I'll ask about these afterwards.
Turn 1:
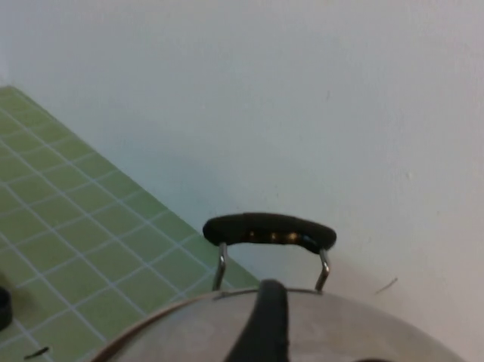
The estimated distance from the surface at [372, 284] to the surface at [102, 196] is 0.295 m.
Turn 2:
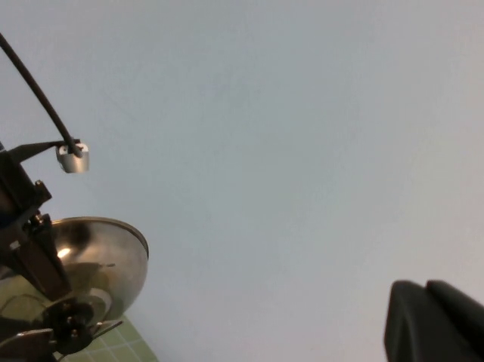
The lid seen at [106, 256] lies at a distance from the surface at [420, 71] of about 0.445 m.
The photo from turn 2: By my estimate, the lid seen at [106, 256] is 0.510 m from the camera.
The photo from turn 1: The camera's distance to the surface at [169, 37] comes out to 0.452 m.
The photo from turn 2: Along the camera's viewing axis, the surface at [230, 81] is 0.710 m out.
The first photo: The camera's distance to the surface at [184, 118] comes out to 0.492 m.
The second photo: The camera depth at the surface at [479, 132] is 0.556 m.
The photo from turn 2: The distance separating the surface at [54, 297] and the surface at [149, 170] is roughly 0.347 m.
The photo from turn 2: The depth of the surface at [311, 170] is 0.662 m.
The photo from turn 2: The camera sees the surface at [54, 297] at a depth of 0.474 m.
